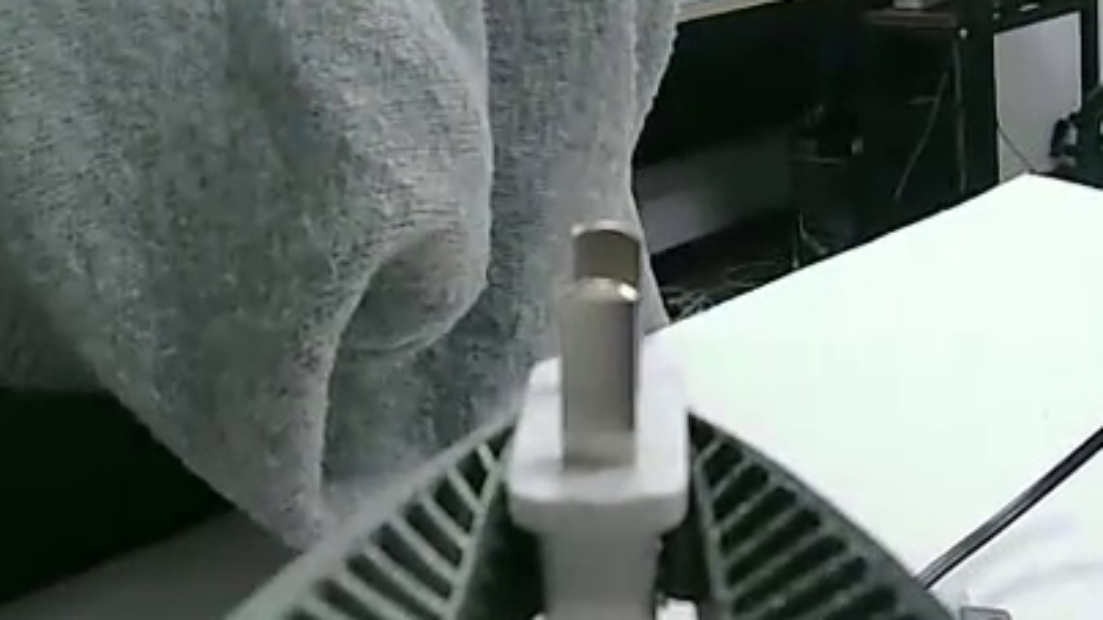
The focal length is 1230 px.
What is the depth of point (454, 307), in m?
0.370
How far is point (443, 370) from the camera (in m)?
0.413
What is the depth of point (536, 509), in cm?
11.1
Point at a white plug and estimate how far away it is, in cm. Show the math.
Location: (599, 449)
Edge pixels: (511, 506), (686, 506)
Span in the image = 686 − 511 = 175 px
Actual span ≈ 1.6 cm
Distance from the camera = focal length × actual span / span in the image = 1230 × 1.6 / 175 = 11.2 cm
